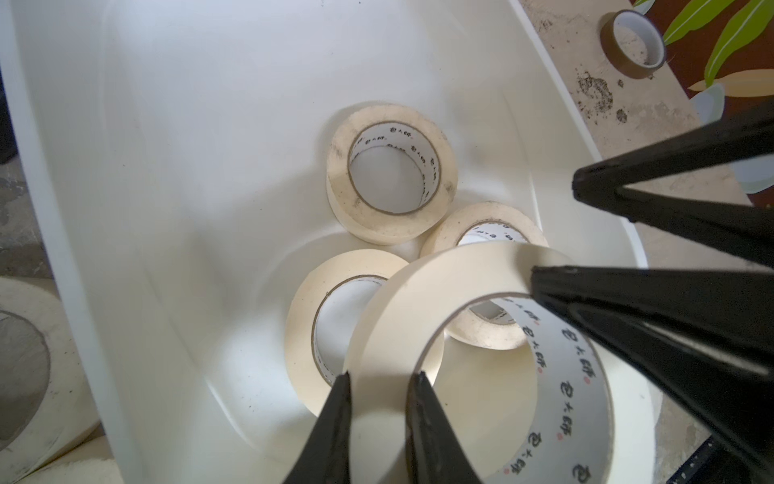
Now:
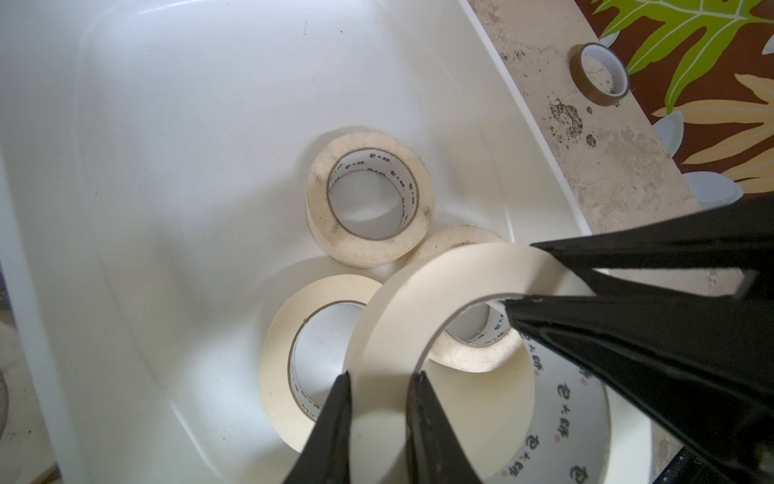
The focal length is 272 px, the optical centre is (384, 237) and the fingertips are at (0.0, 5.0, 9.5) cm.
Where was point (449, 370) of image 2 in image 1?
[469, 349]
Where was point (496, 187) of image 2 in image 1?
[522, 162]
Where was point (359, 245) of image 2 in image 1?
[380, 220]
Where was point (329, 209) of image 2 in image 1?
[350, 183]
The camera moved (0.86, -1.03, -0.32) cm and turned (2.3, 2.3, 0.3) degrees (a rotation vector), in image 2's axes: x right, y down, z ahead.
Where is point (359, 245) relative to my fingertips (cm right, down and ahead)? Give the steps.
In image 1: (380, 220)
Lens distortion: small, but non-square pixels can throw off triangulation
Estimated depth ≈ 21.8 cm
Right of the camera = (x - centre x) · depth / focal length = (359 - 384) · 21.8 / 272 = -2.0 cm
Down from the camera = (y - centre y) · depth / focal length = (245 - 237) · 21.8 / 272 = 0.6 cm
From the fingertips = (right, down, depth) - fingertips = (-2.0, 0.6, 21.8) - (0.0, 5.0, 9.5) = (-2.0, -4.4, 12.3) cm
Between the fingers? no
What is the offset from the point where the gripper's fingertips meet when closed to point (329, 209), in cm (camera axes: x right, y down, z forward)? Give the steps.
In image 1: (350, 183)
Lens distortion: small, but non-square pixels can throw off triangulation
Estimated depth ≈ 21.8 cm
Right of the camera = (x - centre x) · depth / focal length = (329 - 384) · 21.8 / 272 = -4.4 cm
Down from the camera = (y - centre y) · depth / focal length = (209 - 237) · 21.8 / 272 = -2.2 cm
From the fingertips = (right, down, depth) - fingertips = (-4.4, -2.2, 21.8) - (0.0, 5.0, 9.5) = (-4.4, -7.2, 12.3) cm
Between the fingers? no
